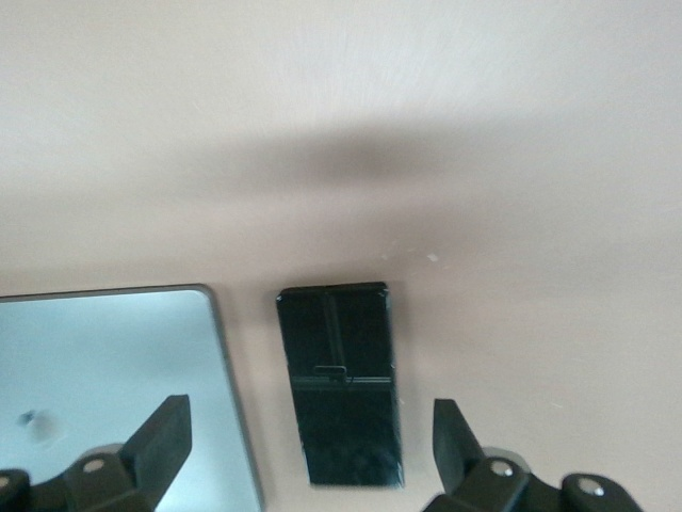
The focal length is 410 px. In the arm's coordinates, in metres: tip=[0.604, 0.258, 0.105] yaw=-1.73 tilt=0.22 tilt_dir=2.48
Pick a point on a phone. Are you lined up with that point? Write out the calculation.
Phone: pixel (343, 379)
Going straight down, the gripper lands at: (342, 304)
Offset right in the picture ~ 0.000 m
Offset up in the picture ~ -0.058 m
Picture right, in the arm's axes = (cos(yaw), sin(yaw)) = (cos(-1.73), sin(-1.73)) = (-0.159, -0.987)
Picture up, in the arm's axes = (-sin(yaw), cos(yaw)) = (0.987, -0.159)
Move = offset right * picture right + offset up * picture up = 0.000 * (-0.159, -0.987) + (-0.058) * (0.987, -0.159) = (-0.057, 0.009) m
New position = tip + move = (0.604, 0.258) + (-0.057, 0.009) = (0.547, 0.267) m
Length of the move = sqrt((-0.057)**2 + 0.009**2) = 0.058 m
Lined up (within 0.02 m)? 0.058 >= 0.02, so no
